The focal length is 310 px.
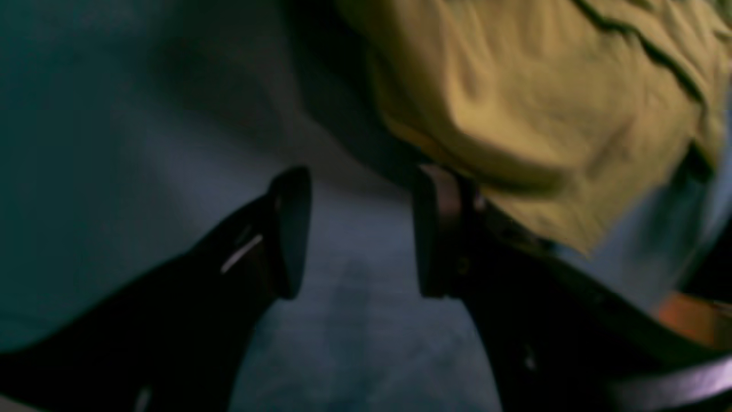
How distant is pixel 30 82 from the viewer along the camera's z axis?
114 mm

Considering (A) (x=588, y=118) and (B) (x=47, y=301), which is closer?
(B) (x=47, y=301)

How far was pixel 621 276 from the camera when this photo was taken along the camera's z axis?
273 millimetres

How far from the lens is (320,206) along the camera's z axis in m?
0.162

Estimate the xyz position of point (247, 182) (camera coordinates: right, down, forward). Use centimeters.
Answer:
(-5.9, -1.3, 14.7)

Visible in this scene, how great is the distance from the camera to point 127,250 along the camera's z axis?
0.431 ft

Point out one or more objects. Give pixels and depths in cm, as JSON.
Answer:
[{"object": "shirt", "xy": [543, 108], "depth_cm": 17.9}]

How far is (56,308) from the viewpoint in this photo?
12.4cm

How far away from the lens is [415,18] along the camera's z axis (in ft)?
0.430

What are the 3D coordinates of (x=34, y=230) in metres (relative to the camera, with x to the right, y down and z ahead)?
(-0.132, 0.008, 0.119)

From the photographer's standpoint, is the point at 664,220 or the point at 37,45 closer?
the point at 37,45

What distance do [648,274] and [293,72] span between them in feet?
1.166

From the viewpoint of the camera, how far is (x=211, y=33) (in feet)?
0.439

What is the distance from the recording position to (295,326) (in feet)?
0.541

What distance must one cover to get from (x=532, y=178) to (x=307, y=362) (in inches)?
6.28

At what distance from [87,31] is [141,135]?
0.139 ft

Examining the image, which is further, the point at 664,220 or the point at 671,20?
the point at 664,220

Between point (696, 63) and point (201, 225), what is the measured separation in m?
0.369
